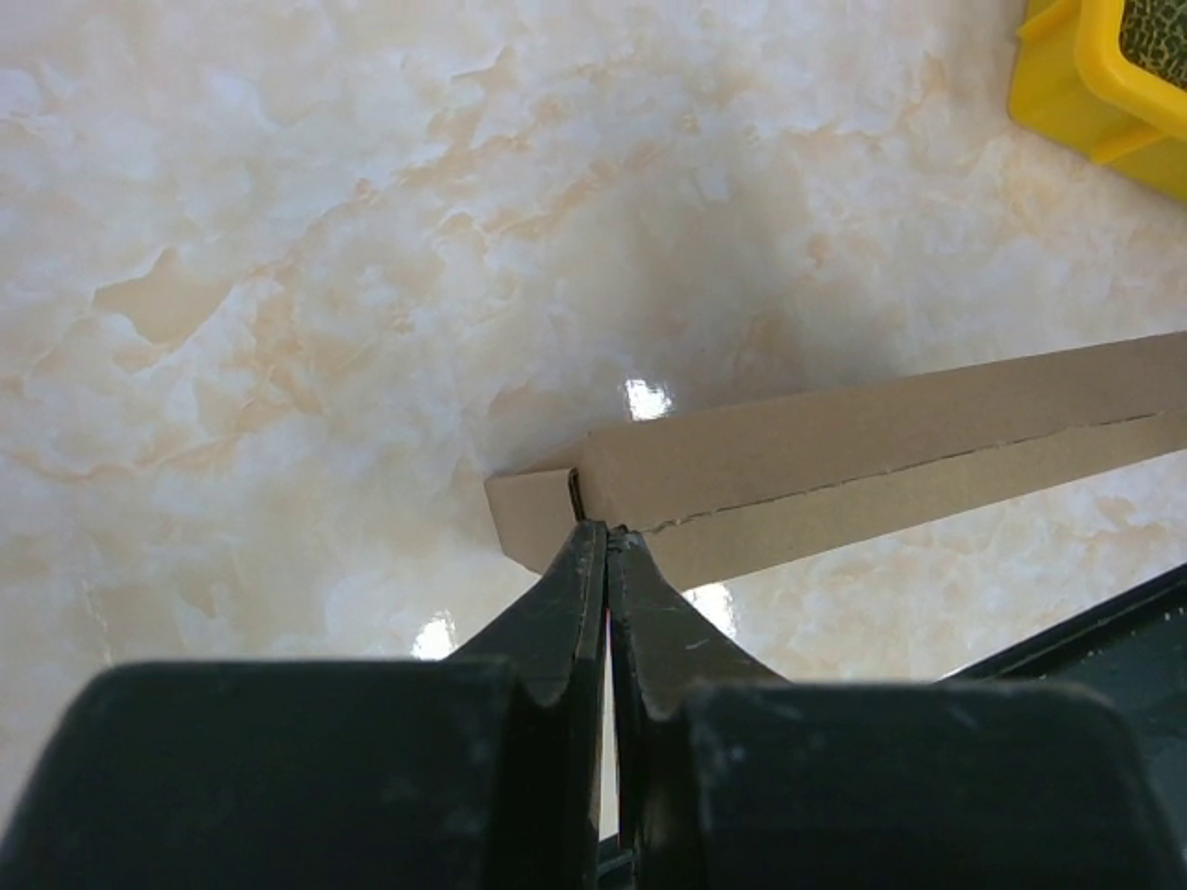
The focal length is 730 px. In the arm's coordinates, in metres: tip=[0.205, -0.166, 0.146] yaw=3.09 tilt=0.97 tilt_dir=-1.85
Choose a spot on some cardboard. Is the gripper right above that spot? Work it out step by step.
Cardboard: at (739, 490)
Spot straight below the gripper: (532, 524)
Error right in the picture ≈ 0.027 m
Error up in the picture ≈ 0.010 m
Picture right, in the arm's axes = (cos(yaw), sin(yaw)) = (cos(3.09), sin(3.09)) = (-0.999, 0.052)
Picture up, in the arm's axes = (-sin(yaw), cos(yaw)) = (-0.052, -0.999)
Move = error right × picture right + error up × picture up = 0.027 × (-0.999, 0.052) + 0.010 × (-0.052, -0.999) = (-0.027, -0.009) m
Target = tip + move = (0.205, -0.166) + (-0.027, -0.009) = (0.178, -0.175) m
Distance to move = √((-0.027)² + (-0.009)²) = 0.028 m
Lined up (within 0.02 m)? 0.028 ≥ 0.02, so no
